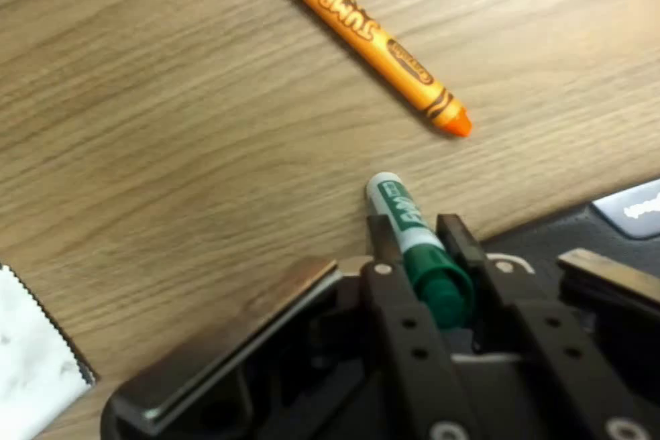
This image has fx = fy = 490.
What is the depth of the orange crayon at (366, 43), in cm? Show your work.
Real span ≈ 1.4 cm
Endpoints: (358, 52), (382, 28)
Span in the image = √((382 − 358)² + (52 − 28)²) = 34 px
Distance from the camera = focal length × real span / span in the image = 490 × 1.4 / 34 = 20.2 cm
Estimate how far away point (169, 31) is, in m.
0.229
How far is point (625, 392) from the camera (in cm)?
7.7
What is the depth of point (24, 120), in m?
0.247
